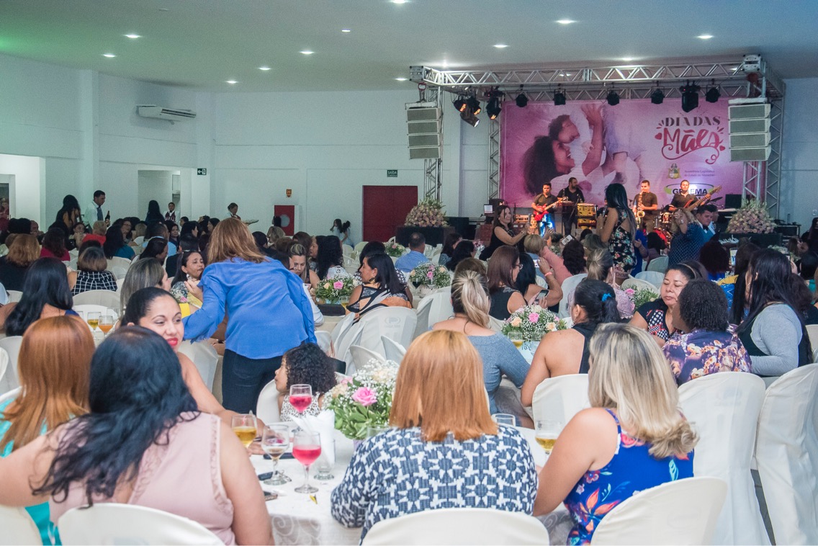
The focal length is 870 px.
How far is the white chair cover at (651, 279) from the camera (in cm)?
902.3
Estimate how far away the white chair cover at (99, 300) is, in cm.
697.3
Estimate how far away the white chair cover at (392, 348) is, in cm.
517.2
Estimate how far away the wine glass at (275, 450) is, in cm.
286.5
